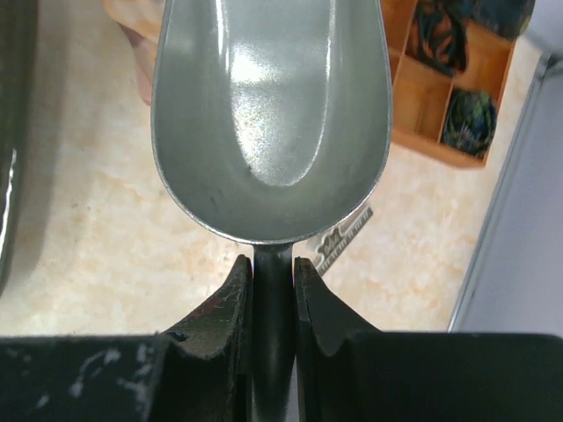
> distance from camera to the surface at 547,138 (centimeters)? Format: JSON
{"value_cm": 61}
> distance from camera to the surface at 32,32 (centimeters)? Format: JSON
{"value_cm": 31}
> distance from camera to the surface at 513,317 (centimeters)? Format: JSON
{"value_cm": 55}
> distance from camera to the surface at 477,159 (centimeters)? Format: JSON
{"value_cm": 50}
